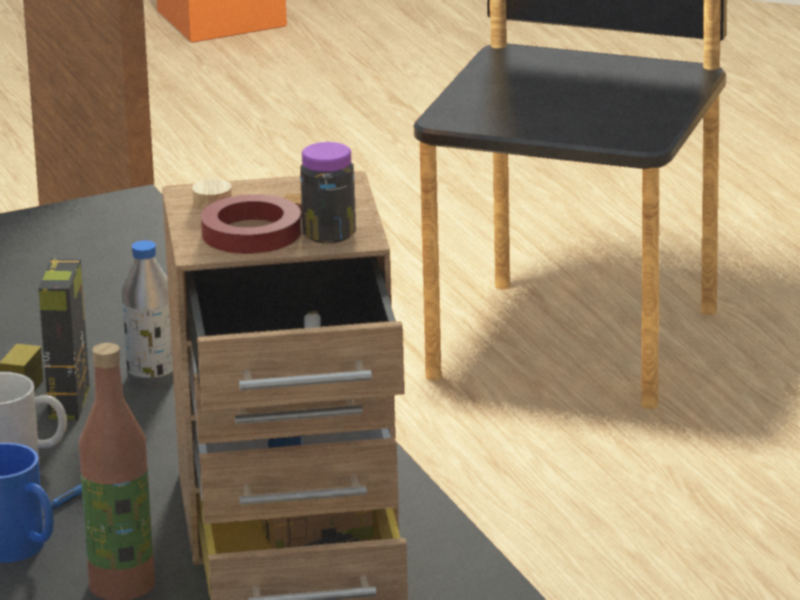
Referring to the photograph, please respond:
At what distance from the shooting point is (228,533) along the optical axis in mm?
4143

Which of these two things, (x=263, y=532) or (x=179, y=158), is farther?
(x=179, y=158)

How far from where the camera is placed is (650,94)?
5.871 m

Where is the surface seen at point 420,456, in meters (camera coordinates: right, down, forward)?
(0.033, 0.254, 5.705)

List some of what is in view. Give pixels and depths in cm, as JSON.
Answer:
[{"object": "mug", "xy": [22, 504], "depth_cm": 409.1}]

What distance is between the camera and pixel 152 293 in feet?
14.653

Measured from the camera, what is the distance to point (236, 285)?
4.009 metres

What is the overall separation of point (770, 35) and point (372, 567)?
3640 millimetres

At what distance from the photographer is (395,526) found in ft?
13.151

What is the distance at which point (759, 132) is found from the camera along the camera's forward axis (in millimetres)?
6913

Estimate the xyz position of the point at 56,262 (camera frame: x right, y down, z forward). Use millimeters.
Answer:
(-433, -47, 4438)

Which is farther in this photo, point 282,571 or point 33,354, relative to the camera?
point 33,354

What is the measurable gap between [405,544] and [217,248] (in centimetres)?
39.5

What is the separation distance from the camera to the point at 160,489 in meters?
4.268

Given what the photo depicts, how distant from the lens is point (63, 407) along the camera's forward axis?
443.6 centimetres

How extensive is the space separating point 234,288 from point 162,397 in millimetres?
516

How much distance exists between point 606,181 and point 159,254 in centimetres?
196.0

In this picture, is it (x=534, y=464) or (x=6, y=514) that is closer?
(x=6, y=514)
